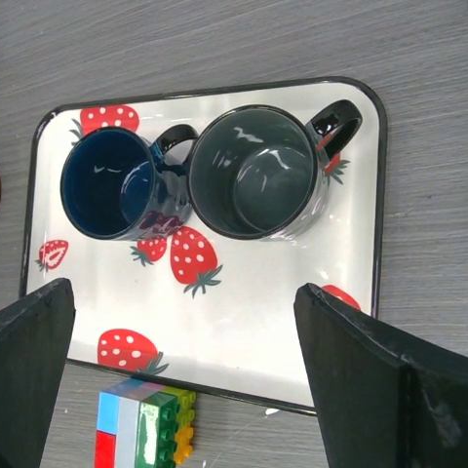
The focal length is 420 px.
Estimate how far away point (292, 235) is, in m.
0.320
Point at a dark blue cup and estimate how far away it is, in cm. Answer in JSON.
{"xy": [123, 190], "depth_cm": 40.6}
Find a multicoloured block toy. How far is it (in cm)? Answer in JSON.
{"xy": [146, 409], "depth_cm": 33.1}
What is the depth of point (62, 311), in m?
0.136
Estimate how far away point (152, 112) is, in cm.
41.1
